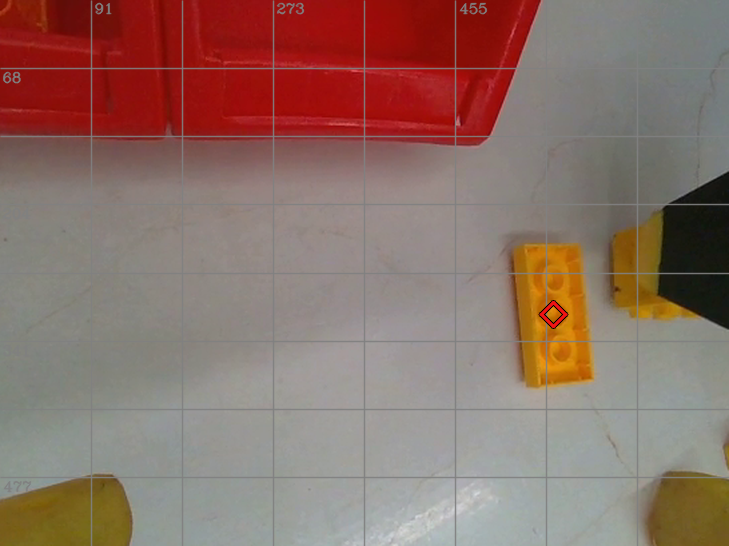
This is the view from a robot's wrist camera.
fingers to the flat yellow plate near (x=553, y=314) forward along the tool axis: 5.8 in
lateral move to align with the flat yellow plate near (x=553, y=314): 3.0 in right
